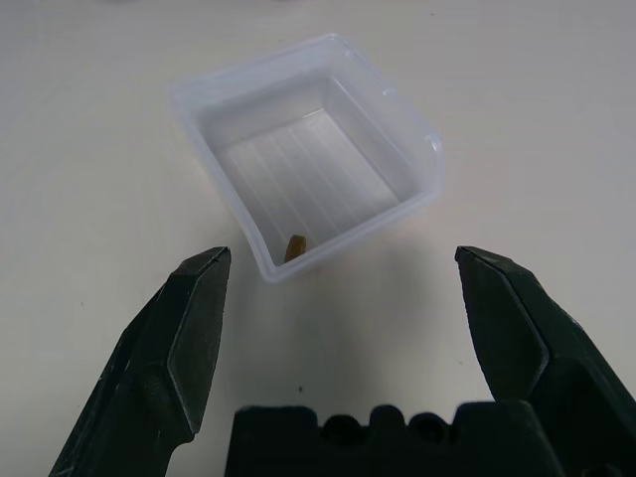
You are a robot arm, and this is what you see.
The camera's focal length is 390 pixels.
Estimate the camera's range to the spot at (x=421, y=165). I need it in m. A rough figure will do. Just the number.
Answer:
0.22
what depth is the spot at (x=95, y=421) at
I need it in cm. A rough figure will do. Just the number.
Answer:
7
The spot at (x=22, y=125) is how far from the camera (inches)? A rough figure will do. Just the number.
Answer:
10
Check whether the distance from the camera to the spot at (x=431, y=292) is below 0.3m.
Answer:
yes
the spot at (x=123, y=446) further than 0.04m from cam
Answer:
yes
